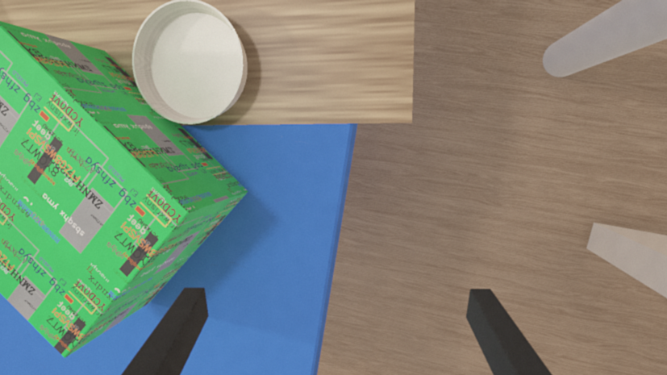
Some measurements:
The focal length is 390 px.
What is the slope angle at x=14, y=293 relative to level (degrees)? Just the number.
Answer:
0
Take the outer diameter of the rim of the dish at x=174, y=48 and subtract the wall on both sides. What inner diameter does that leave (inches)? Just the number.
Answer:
3
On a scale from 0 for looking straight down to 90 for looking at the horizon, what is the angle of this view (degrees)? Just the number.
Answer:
13
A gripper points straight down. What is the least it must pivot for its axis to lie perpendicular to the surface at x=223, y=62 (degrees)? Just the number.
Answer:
0
